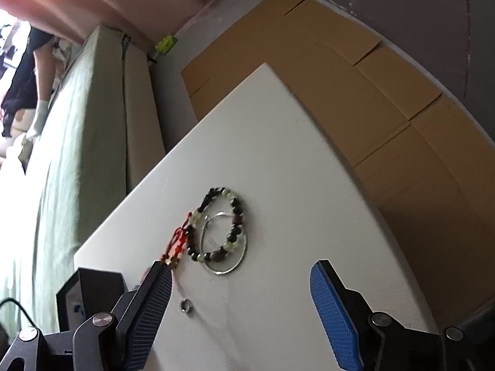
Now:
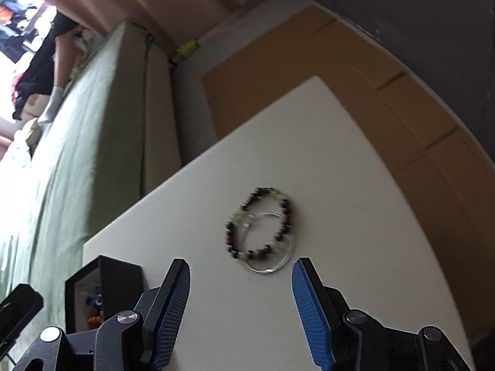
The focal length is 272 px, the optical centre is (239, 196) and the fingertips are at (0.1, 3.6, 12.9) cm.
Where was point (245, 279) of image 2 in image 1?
[207, 281]
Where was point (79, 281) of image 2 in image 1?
[68, 292]
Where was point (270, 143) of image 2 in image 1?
[220, 140]
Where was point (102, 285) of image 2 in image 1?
[83, 296]
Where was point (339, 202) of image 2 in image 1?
[288, 196]
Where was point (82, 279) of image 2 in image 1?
[70, 290]
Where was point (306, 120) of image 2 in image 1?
[253, 111]
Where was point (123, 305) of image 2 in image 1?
[101, 309]
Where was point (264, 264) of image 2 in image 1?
[222, 265]
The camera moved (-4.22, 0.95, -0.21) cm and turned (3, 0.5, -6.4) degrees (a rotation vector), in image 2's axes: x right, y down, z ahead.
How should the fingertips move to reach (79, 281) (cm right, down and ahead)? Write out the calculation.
In image 1: (68, 292)
Lens distortion: too large to triangulate
Depth by eye ≈ 28.8 cm
Right of the camera ≈ -20.1 cm
Down from the camera ≈ 10.6 cm
From the fingertips = (right, down, depth) - fingertips = (-20.1, 10.6, 28.8) - (0.1, 3.6, 12.9) = (-20.2, 7.0, 15.9) cm
Between the fingers? no
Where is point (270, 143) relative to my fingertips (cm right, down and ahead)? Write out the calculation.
In image 1: (220, 140)
Lens distortion: small
Corrected for the turn = (220, 140) rotated by (-3, -0.5, 6.4) degrees = (223, 153)
Parallax in x = 223 - 270 = -47 px
Pixels from centre = 223 - 239 = -16 px
Depth = (focal length * move right - pixels from centre * move ahead) / parallax = (272 * (-4.22) - (-16) * (-0.21)) / (-47) = (-1147.84 - 3.36) / (-47) = -1151.2 / (-47) = 24.5 cm
Right of the camera ≈ 2.9 cm
Down from the camera ≈ -4.9 cm
From the fingertips = (right, down, depth) - fingertips = (2.9, -4.9, 24.5) - (0.1, 3.6, 12.9) = (2.8, -8.5, 11.6) cm
Between the fingers? no
